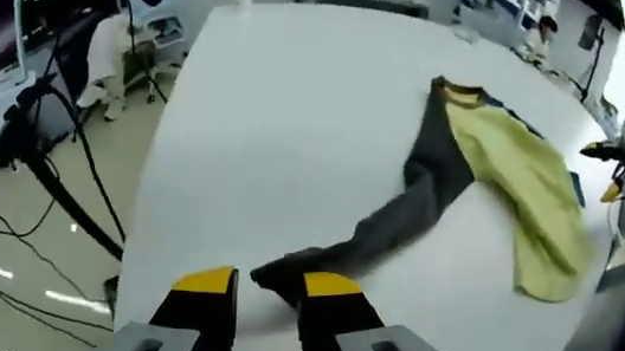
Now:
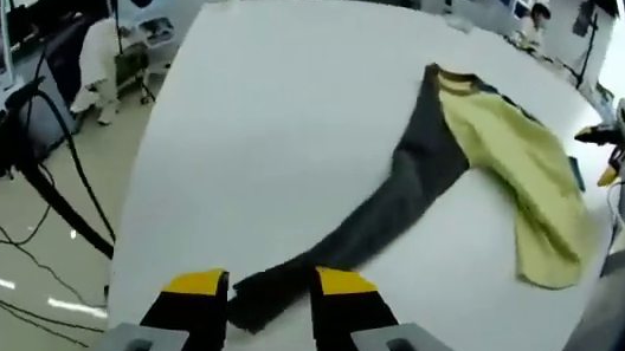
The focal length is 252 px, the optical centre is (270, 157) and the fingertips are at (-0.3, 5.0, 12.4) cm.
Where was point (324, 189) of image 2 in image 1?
[335, 198]
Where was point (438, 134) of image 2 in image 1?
[445, 146]
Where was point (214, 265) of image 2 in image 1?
[224, 262]
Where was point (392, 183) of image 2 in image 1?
[401, 194]
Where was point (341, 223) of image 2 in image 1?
[354, 231]
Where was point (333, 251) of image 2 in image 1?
[341, 257]
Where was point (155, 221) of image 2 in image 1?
[167, 222]
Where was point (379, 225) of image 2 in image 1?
[387, 234]
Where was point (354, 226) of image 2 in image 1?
[364, 234]
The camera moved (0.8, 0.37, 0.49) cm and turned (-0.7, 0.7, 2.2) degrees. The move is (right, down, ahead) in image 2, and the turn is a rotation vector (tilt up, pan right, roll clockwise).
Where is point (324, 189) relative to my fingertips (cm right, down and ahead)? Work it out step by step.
In image 1: (335, 198)
Lens distortion: small
Without the rotation = (335, 198) rotated by (0.7, -0.7, -2.2) degrees = (333, 192)
Disparity in x = 333 - 324 = 9 px, too small to triangulate
Depth by eye ≈ 22.0 cm
Right of the camera ≈ 4.9 cm
Down from the camera ≈ 2.8 cm
Offset = (right, down, depth) - fingertips = (4.9, 2.8, 22.0) - (-0.3, 5.0, 12.4) = (5.2, -2.2, 9.6) cm
Is that point where the fingertips would close? no
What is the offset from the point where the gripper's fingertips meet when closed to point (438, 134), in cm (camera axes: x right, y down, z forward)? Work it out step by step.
In image 1: (445, 146)
Lens distortion: too large to triangulate
Depth by eye ≈ 25.7 cm
Right of the camera ≈ 20.5 cm
Down from the camera ≈ -2.9 cm
Offset = (right, down, depth) - fingertips = (20.5, -2.9, 25.7) - (-0.3, 5.0, 12.4) = (20.8, -7.9, 13.3) cm
Is that point where the fingertips would close? no
